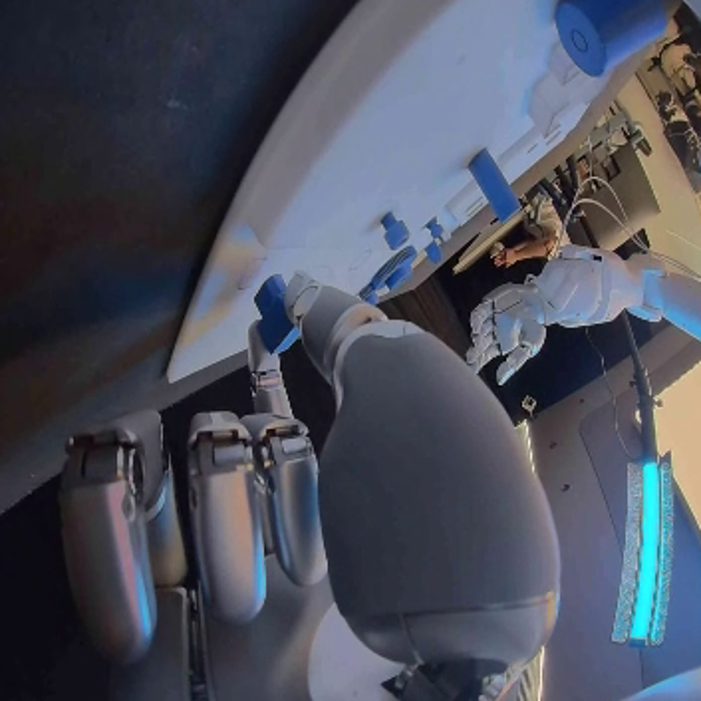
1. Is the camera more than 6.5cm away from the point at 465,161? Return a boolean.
True
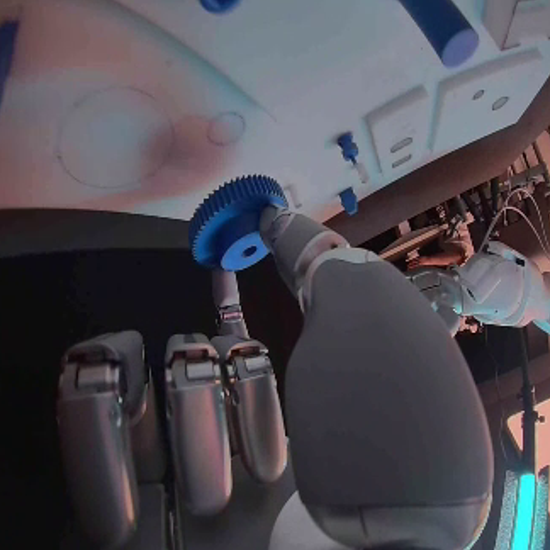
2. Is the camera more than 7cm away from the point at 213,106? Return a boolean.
True
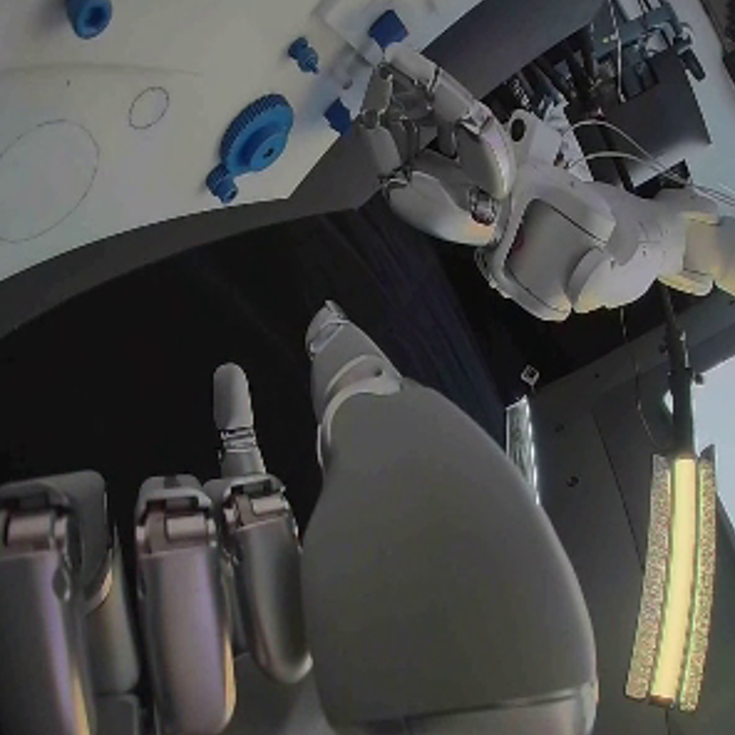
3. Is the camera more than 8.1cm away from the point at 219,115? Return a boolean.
True
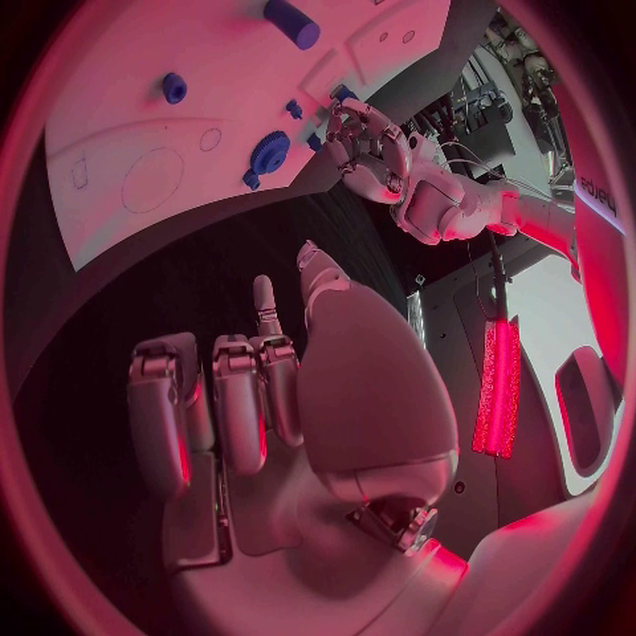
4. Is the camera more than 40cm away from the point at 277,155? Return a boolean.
False
